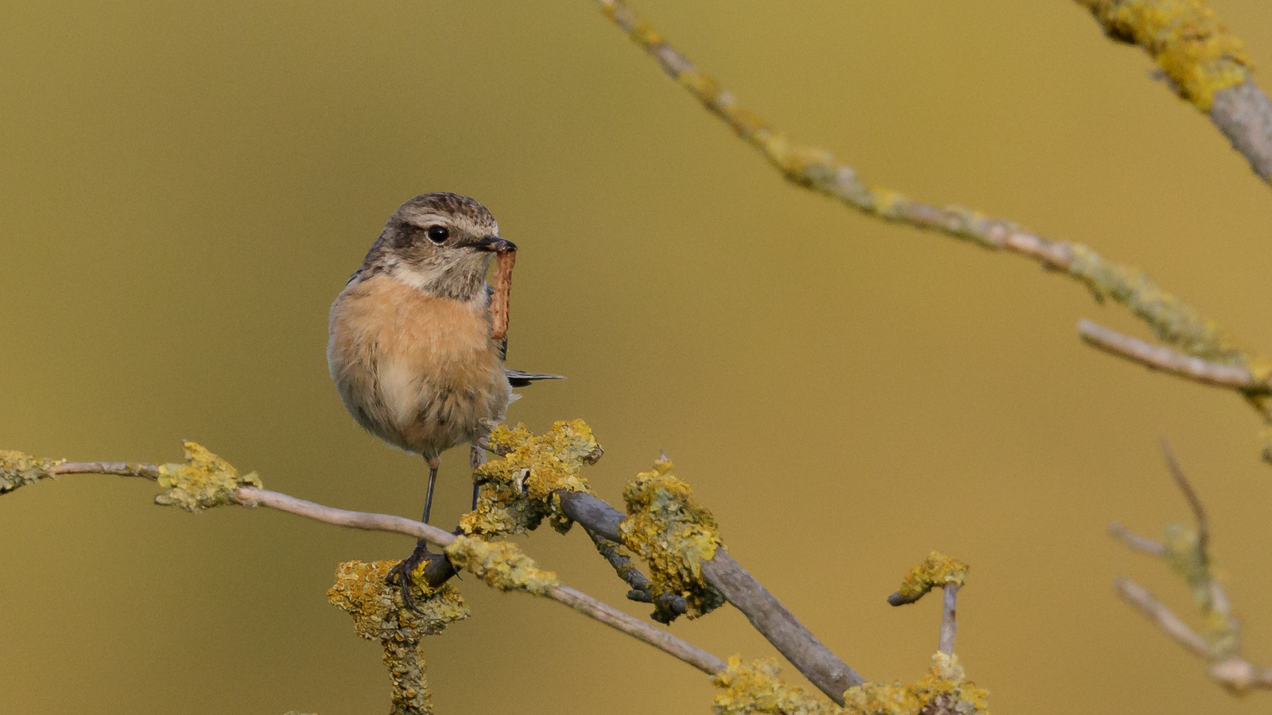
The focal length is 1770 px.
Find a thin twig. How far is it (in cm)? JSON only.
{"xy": [425, 533], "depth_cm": 46.5}
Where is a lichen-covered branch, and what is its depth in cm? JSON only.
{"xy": [697, 541], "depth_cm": 50.5}
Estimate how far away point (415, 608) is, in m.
0.60
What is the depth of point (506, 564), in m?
0.48
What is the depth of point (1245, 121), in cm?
41.8
